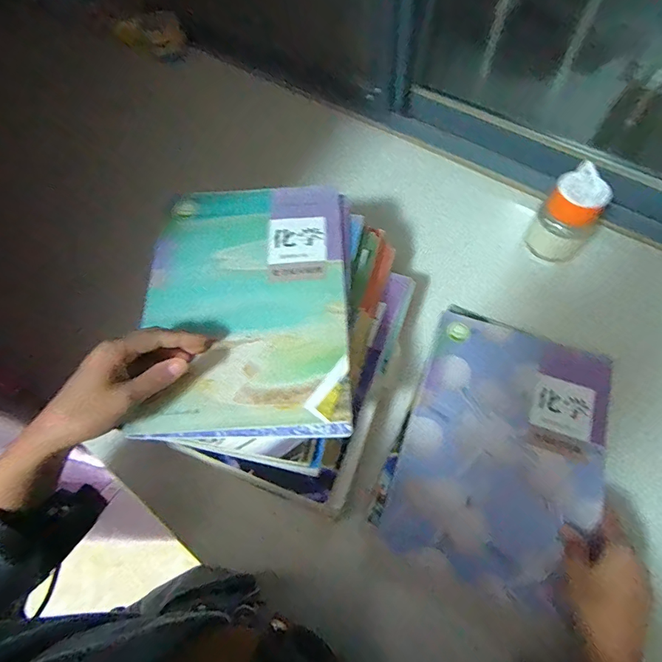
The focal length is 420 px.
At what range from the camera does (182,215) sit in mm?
500

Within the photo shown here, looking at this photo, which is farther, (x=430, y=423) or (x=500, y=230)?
(x=500, y=230)

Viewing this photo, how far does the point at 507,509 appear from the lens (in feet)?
1.458

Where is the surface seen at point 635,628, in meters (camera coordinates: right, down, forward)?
(0.245, 0.239, 0.334)

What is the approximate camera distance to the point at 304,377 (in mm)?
394

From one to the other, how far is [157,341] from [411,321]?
12.91 inches

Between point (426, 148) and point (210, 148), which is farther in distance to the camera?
point (210, 148)

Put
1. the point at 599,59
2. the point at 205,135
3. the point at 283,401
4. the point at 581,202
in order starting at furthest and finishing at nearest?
the point at 205,135, the point at 599,59, the point at 581,202, the point at 283,401

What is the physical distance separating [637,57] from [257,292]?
0.620 m

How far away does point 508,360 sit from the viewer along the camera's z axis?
1.691 feet

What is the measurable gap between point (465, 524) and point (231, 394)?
0.290 meters

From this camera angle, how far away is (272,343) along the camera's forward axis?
417 mm

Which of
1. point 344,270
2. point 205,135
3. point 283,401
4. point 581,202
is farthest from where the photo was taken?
point 205,135

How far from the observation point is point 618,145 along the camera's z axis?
2.118ft

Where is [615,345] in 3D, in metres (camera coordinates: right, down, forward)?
(0.401, 0.020, 0.588)

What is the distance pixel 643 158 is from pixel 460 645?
704mm

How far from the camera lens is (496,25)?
0.627 meters

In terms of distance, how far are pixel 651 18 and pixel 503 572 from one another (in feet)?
2.314

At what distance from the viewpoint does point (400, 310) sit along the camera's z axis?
529 millimetres

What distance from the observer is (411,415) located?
1.631ft

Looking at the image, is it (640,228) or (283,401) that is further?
(640,228)

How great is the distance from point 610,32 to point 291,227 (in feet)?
1.738

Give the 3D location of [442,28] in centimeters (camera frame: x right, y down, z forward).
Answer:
(17.2, -46.9, 64.5)
